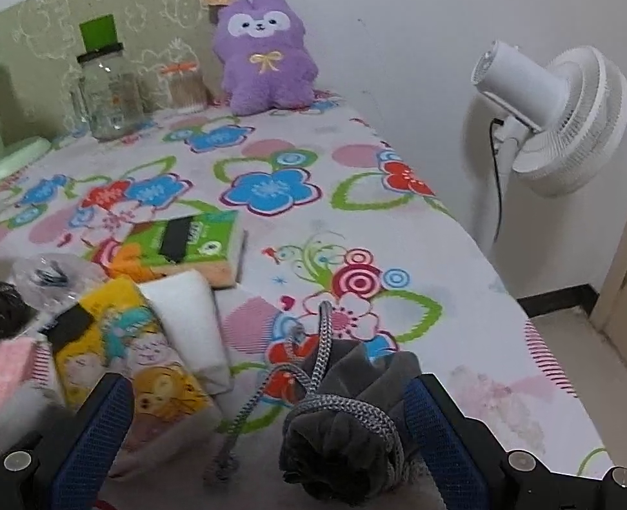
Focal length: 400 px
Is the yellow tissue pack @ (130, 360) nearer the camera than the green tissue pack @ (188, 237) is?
Yes.
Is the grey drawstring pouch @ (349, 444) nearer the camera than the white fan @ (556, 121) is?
Yes.
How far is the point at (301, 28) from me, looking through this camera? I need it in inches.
21.3 in.
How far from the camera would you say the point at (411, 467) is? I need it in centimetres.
12.5 cm.
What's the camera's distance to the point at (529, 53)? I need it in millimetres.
669 mm.
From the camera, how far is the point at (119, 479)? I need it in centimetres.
12.6 cm.
